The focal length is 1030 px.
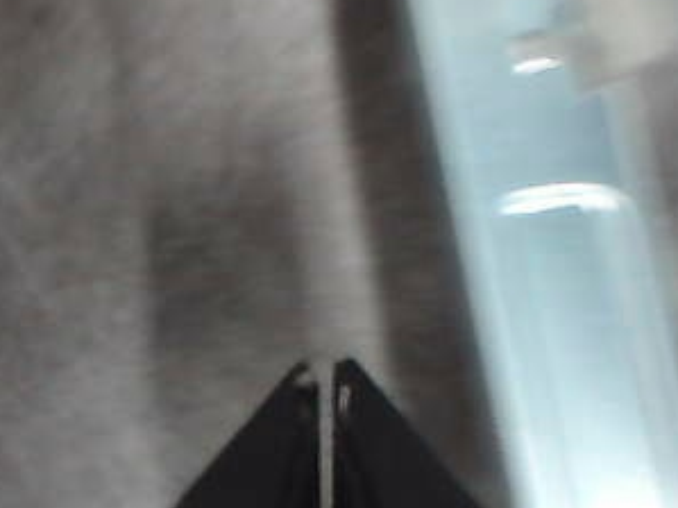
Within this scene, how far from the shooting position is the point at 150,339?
16.5 centimetres

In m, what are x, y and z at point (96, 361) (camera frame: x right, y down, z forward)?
(-0.038, 0.017, 0.162)

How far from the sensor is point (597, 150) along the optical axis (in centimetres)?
15.2

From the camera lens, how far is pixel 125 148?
0.168 m

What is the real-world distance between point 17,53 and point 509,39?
7.8 cm

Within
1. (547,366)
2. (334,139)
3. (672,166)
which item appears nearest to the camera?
(547,366)

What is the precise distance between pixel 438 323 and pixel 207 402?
0.144 ft

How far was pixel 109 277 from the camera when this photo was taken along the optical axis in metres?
0.164

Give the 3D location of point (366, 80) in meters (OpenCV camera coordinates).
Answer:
(0.005, -0.032, 0.186)

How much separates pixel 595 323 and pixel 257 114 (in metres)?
0.067

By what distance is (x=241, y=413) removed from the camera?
0.555 feet

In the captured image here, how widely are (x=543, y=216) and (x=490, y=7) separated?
32 mm

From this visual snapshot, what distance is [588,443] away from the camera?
145mm

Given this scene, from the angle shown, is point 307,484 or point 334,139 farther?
point 334,139

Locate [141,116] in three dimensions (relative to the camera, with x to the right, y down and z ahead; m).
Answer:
(-0.033, -0.023, 0.169)

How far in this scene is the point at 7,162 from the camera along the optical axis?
0.526 feet

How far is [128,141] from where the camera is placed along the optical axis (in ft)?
0.551

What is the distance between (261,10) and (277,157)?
2.7cm

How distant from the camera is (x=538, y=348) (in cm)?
14.4

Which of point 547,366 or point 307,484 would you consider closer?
point 307,484

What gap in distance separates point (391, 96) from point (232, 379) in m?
0.059

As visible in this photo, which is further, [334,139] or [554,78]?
[334,139]

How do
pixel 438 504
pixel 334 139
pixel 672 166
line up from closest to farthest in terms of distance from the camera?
pixel 438 504
pixel 334 139
pixel 672 166
